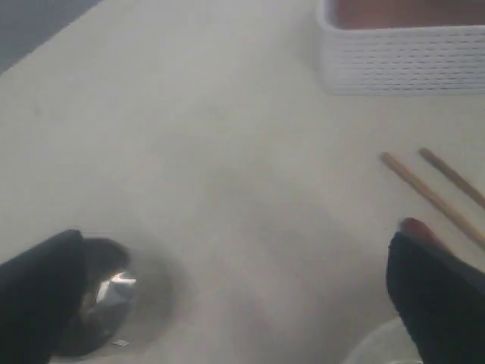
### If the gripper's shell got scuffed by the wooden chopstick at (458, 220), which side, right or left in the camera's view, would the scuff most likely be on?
right

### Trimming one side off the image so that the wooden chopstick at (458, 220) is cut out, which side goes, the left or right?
right

